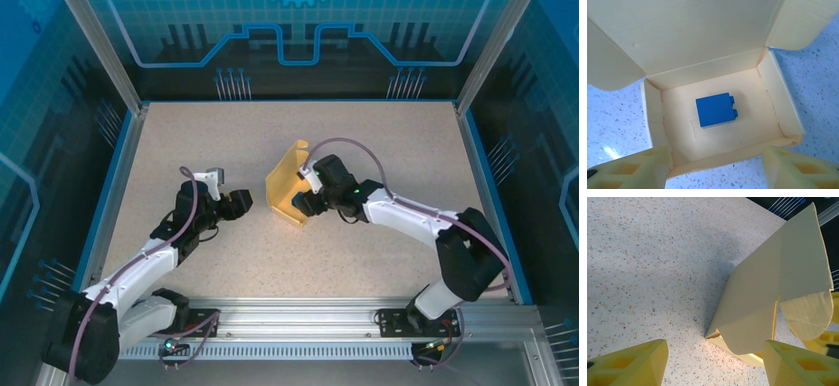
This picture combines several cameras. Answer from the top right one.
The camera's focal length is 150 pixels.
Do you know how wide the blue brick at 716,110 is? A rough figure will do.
4 cm

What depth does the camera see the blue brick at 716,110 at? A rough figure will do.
17 cm

